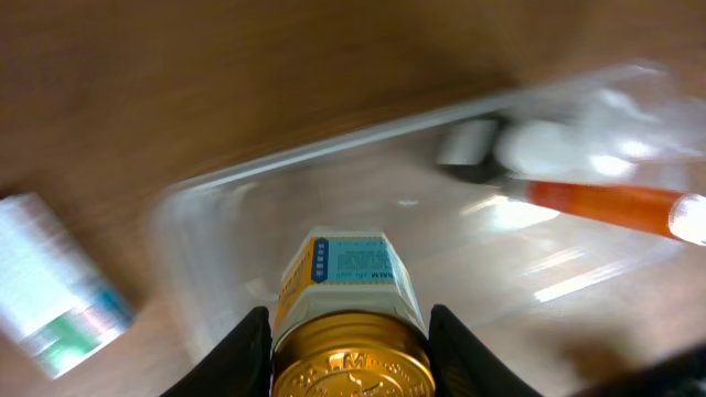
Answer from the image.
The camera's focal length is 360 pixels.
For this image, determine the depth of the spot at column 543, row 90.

about 31.9 cm

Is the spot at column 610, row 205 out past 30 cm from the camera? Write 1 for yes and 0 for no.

0

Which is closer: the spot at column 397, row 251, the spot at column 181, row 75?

the spot at column 181, row 75

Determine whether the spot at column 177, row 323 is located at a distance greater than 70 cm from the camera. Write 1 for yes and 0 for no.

0

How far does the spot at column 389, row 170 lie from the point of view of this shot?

about 30.5 cm

